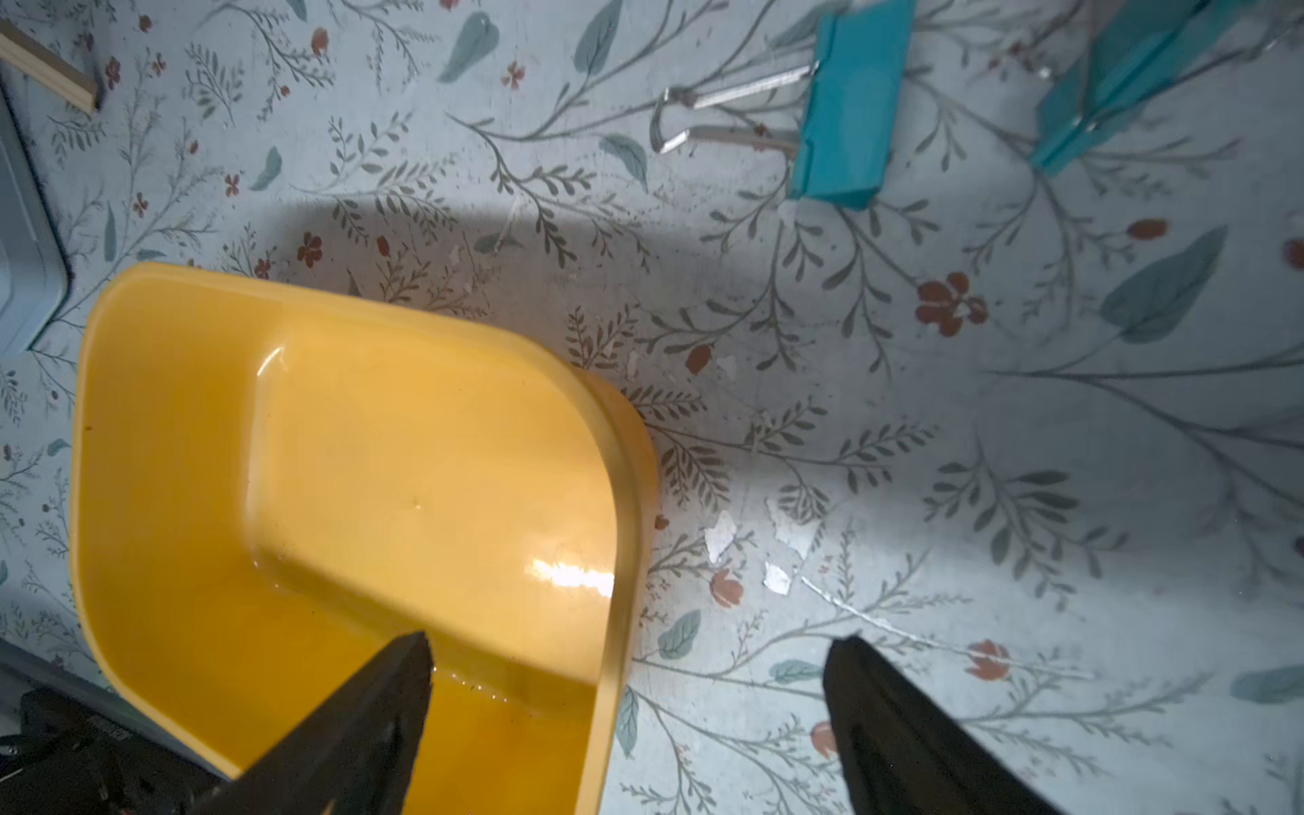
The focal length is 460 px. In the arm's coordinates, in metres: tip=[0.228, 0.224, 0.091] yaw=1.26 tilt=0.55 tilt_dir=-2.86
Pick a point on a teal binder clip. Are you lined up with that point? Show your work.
Teal binder clip: at (839, 148)
Going straight down, the gripper lands at: (704, 543)
Gap right in the image ≈ 0.044 m
Gap up in the image ≈ 0.121 m
Image right, in the arm's axes = (cos(yaw), sin(yaw)) = (cos(1.26), sin(1.26)) = (0.306, 0.952)
Image up, in the arm's axes = (-sin(yaw), cos(yaw)) = (-0.952, 0.306)
Move = gap right × image right + gap up × image up = 0.044 × (0.306, 0.952) + 0.121 × (-0.952, 0.306) = (-0.102, 0.079) m
Target = tip + move = (0.228, 0.224) + (-0.102, 0.079) = (0.126, 0.303) m
Length of the move = √((-0.102)² + 0.079²) = 0.129 m
Lined up (within 0.02 m)? 0.129 ≥ 0.02, so no
